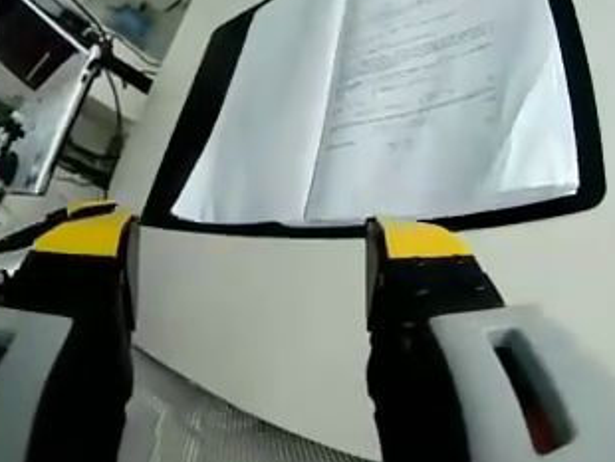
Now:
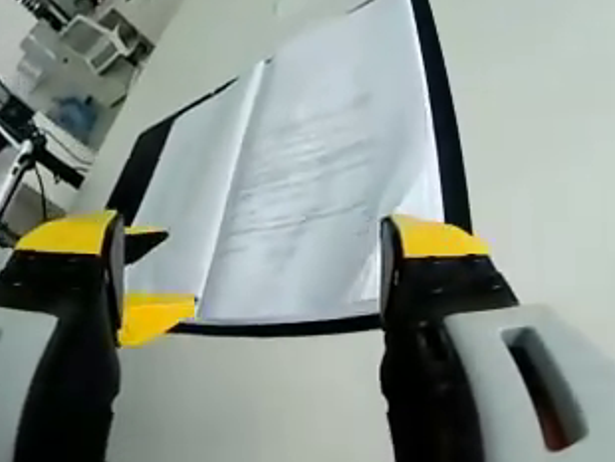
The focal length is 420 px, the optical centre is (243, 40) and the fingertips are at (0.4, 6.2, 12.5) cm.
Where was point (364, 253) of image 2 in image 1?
[499, 138]
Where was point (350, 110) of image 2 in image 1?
out of view
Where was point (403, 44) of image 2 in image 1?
out of view
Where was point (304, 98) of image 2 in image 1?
out of view
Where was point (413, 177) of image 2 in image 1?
[542, 61]
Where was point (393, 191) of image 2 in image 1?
[522, 75]
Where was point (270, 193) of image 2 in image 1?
[379, 82]
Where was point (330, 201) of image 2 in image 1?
[450, 87]
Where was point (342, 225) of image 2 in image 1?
[467, 112]
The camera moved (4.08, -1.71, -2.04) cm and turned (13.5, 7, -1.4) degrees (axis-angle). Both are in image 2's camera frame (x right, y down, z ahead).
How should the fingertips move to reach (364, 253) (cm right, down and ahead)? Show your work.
In image 1: (499, 138)
Lens distortion: too large to triangulate
Depth ≈ 21.0 cm
Right of the camera ≈ 6.9 cm
Down from the camera ≈ 12.1 cm
Offset = (right, down, depth) − fingertips = (6.9, 12.1, 21.0) − (0.4, 6.2, 12.5) = (6.5, 5.9, 8.5) cm
Is that point where the fingertips would close? no
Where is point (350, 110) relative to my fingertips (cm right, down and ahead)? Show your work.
In image 1: out of view, so can't triangulate
Depth ≈ 31.6 cm
Right of the camera ≈ 8.3 cm
Down from the camera ≈ 5.4 cm
Offset = (right, down, depth) − fingertips = (8.3, 5.4, 31.6) − (0.4, 6.2, 12.5) = (7.9, -0.8, 19.1) cm
Is that point where the fingertips would close? no
